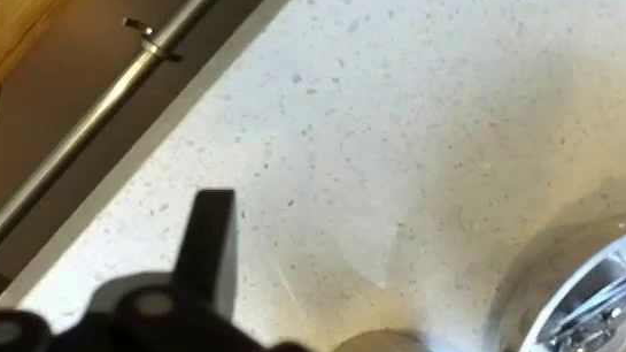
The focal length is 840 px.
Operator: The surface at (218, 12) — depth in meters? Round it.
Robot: Around 0.46 m
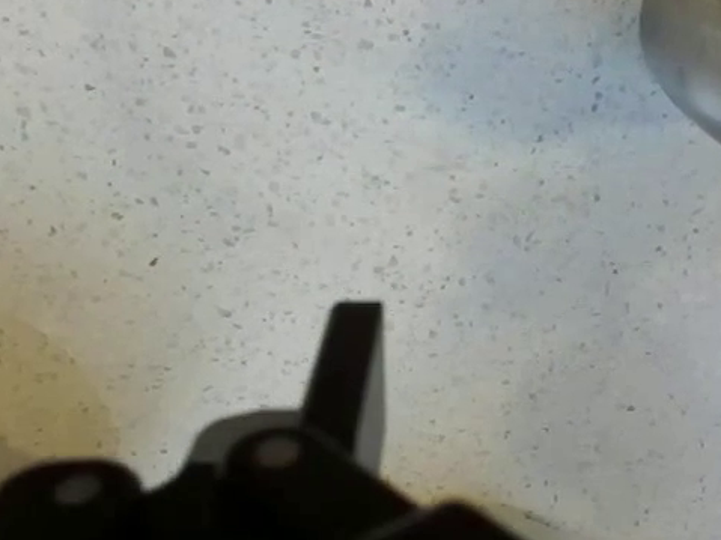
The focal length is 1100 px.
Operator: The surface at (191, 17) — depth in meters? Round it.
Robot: Around 0.41 m
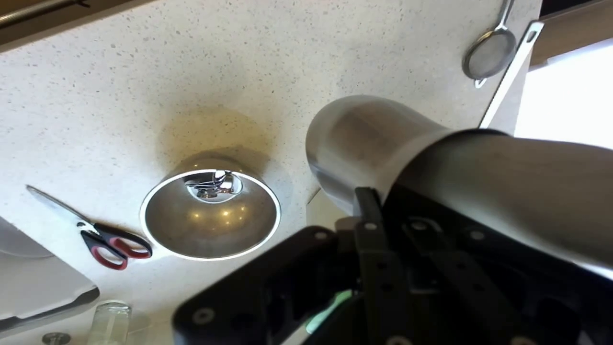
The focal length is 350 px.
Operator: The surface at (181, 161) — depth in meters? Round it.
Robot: Around 0.53 m
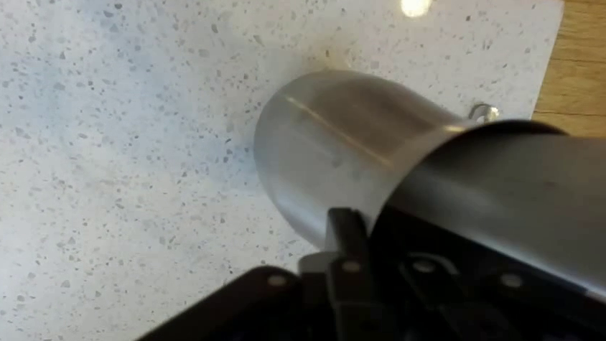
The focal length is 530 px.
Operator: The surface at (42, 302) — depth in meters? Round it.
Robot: Around 0.32 m
